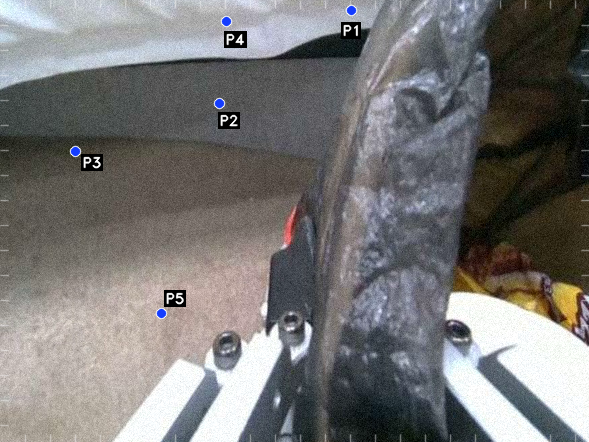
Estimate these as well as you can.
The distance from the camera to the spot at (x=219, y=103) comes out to 54 cm.
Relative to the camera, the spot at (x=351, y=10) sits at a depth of 36 cm.
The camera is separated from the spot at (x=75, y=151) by 55 cm.
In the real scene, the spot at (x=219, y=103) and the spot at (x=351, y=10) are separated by 26 cm, point to point.
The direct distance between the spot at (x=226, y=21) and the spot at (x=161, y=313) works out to 30 cm.
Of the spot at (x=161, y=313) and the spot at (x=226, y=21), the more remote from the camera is the spot at (x=161, y=313).
